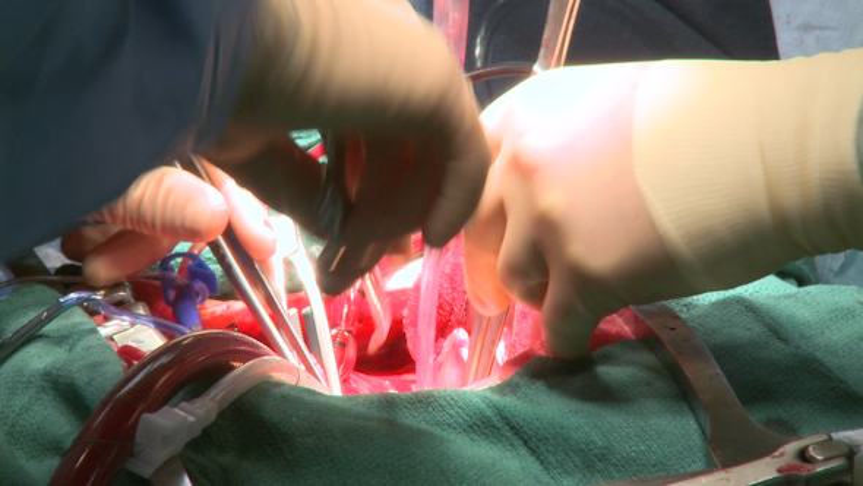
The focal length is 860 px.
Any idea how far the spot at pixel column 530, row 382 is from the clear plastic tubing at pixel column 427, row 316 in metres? Approximately 0.084m
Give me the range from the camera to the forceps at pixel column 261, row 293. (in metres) Approximately 0.377m
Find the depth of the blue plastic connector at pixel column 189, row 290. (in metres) Approximately 0.395m
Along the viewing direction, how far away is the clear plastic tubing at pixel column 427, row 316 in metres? Approximately 0.398m
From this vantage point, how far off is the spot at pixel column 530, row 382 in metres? Approximately 0.326m
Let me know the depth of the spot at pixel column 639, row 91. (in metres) Approximately 0.322m
